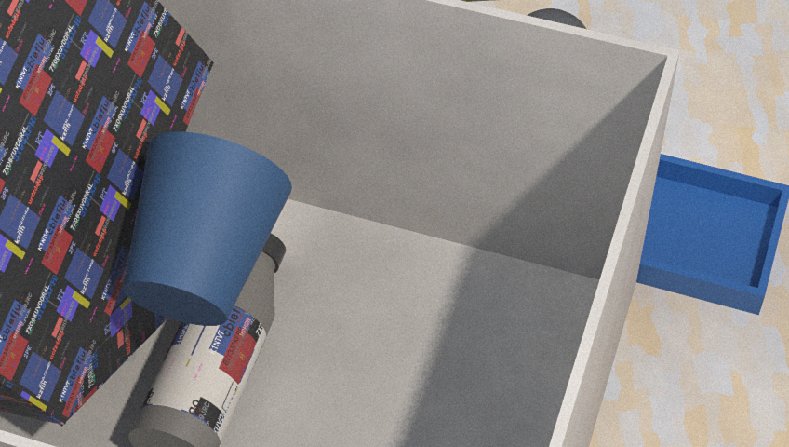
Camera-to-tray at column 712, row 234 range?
39.3 inches
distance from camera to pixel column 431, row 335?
37.8 inches
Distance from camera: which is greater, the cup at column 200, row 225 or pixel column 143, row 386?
pixel column 143, row 386
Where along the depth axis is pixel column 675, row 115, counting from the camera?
41.5 inches
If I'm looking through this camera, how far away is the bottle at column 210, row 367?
35.4 inches
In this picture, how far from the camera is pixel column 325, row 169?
38.5 inches
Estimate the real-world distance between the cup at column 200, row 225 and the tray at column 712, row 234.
14.4 inches
